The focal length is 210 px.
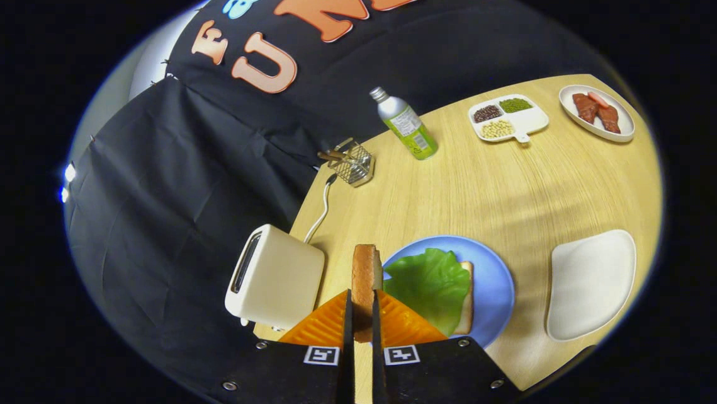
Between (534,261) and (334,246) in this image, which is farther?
(334,246)

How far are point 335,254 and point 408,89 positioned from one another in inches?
23.61

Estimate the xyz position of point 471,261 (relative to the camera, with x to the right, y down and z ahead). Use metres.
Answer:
(0.137, 0.081, 0.214)

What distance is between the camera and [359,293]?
127 mm

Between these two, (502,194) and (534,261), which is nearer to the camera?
(534,261)

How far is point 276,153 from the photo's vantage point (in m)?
1.040

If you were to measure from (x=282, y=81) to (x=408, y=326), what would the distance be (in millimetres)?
925

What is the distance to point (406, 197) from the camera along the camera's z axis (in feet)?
1.318

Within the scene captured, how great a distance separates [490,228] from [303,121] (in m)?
0.928

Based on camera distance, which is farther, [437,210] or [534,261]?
[437,210]

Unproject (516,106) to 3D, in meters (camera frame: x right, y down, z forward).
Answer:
(0.325, -0.232, 0.288)

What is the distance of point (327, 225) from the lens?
54.5cm

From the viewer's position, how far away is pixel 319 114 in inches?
32.18

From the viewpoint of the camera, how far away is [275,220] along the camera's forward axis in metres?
1.054

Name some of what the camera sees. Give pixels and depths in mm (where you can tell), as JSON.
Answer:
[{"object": "empty white tray", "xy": [591, 283]}, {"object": "blue plate", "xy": [492, 276], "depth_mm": 180}, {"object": "toaster", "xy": [272, 280], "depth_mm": 317}, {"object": "leafy greens", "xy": [433, 285], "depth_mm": 215}]

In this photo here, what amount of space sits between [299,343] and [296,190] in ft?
3.686

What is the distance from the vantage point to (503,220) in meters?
0.229

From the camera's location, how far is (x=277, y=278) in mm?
324
